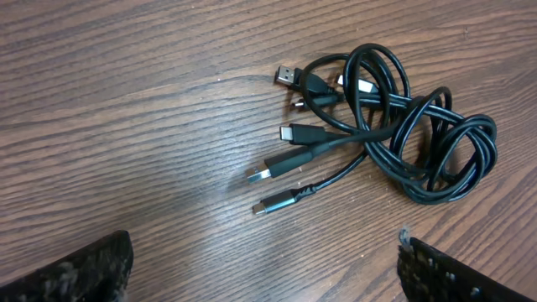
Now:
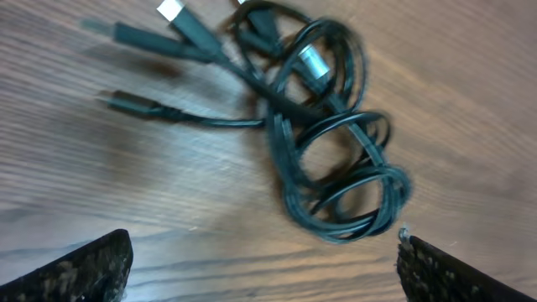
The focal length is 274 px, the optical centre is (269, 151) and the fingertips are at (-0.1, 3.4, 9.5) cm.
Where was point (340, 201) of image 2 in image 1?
[444, 169]
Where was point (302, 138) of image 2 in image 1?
[397, 146]
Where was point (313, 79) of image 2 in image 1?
[368, 97]
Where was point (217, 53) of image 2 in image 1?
[332, 138]
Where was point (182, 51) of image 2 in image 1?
[314, 152]
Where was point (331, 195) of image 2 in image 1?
[436, 171]
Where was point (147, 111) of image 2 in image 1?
[294, 201]
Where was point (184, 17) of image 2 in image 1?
[300, 133]
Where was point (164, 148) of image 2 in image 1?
[311, 214]
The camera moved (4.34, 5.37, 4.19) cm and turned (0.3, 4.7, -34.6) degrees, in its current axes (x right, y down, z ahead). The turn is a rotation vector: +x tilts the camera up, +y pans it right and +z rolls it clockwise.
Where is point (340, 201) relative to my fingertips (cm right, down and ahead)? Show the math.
In image 1: (444, 169)
Lens distortion: small
With the camera's turn undone = (444, 169) rotated by (-0.3, -4.7, 34.6) degrees = (376, 255)
Shift in y = 255 - 201 = 54 px
Pixels from centre = 255 - 151 = 104 px
Depth = (focal length · move down - pixels from centre · move ahead) / shift = (274 · 5.37 - 104 · 4.19) / 54 = (1471.38 - 435.76) / 54 = 1035.62 / 54 = 19.2 cm
Right of the camera = (x - centre x) · depth / focal length = (340 - 269) · 19.2 / 274 = 5.0 cm
Down from the camera = (y - centre y) · depth / focal length = (201 - 151) · 19.2 / 274 = 3.5 cm
From the fingertips = (right, down, depth) - fingertips = (5.0, 3.5, 19.2) - (-0.1, 3.4, 9.5) = (5.1, 0.1, 9.7) cm
Is that point where the fingertips would close? no
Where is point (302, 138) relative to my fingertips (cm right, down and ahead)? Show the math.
In image 1: (397, 146)
Lens distortion: small
With the camera's turn undone = (397, 146) rotated by (-0.3, -4.7, 34.6) degrees = (353, 212)
Shift in y = 212 - 138 = 74 px
Pixels from centre = 212 - 151 = 61 px
Depth = (focal length · move down - pixels from centre · move ahead) / shift = (274 · 5.37 - 61 · 4.19) / 74 = (1471.38 - 255.59) / 74 = 1215.79 / 74 = 16.4 cm
Right of the camera = (x - centre x) · depth / focal length = (302 - 269) · 16.4 / 274 = 2.0 cm
Down from the camera = (y - centre y) · depth / focal length = (138 - 151) · 16.4 / 274 = -0.8 cm
From the fingertips = (right, down, depth) - fingertips = (2.0, -0.8, 16.4) - (-0.1, 3.4, 9.5) = (2.1, -4.2, 6.9) cm
Is that point where the fingertips would close? no
